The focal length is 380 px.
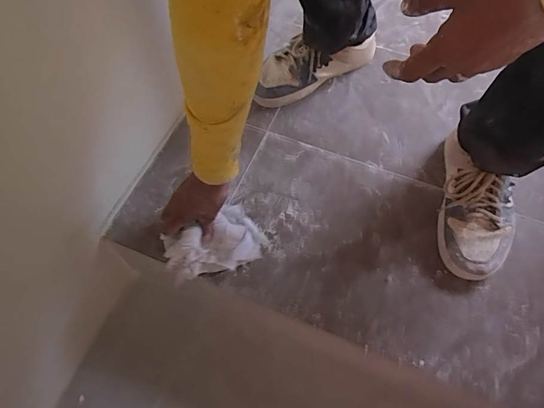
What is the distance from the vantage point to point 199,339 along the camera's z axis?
0.70 m

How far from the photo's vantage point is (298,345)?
0.69m

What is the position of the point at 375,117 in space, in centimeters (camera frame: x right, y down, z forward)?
(20.4, -16.9, 74.9)

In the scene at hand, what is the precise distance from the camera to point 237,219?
24.75 inches

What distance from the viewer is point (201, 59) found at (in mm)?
360

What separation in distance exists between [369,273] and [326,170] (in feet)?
0.66

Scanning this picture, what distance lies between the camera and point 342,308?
22.59 inches

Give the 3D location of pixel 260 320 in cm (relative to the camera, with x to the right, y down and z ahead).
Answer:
(-2.1, 21.0, 68.7)

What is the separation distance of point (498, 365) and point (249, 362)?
15.49 inches

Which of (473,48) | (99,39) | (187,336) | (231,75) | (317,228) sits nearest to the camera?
(473,48)

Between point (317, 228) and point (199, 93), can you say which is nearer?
point (199, 93)

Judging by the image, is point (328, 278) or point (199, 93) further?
point (328, 278)

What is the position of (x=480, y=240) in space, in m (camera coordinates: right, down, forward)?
(0.319, 0.055, 0.579)

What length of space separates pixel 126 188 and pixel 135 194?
0.057 feet

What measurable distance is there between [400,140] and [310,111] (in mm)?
182

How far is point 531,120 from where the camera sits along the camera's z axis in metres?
0.45

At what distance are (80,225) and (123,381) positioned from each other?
31.4 cm

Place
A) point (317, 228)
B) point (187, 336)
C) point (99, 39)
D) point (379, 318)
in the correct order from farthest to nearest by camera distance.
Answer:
point (187, 336) → point (317, 228) → point (379, 318) → point (99, 39)

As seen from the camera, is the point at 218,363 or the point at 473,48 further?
the point at 218,363

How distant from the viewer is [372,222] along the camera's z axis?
644 mm

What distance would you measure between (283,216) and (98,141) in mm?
308

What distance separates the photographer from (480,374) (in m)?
0.53

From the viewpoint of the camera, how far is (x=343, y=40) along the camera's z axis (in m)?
0.65
